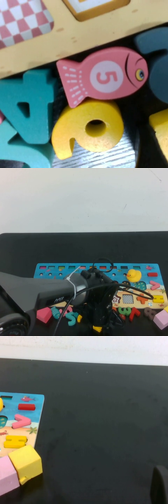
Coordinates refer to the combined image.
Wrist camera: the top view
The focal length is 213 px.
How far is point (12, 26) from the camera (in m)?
0.101
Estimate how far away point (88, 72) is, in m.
0.097
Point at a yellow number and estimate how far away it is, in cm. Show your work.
Pixel: (90, 130)
Endpoints: (52, 134), (122, 120)
Apparent size = sqrt((122 - 52)^2 + (134 - 120)^2) = 71 px
Real size: about 3.6 cm
Distance = focal length * real size / apparent size = 213 * 3.6 / 71 = 10.8 cm
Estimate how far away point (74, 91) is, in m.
0.100
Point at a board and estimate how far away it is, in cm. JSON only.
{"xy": [93, 35], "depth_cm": 9.6}
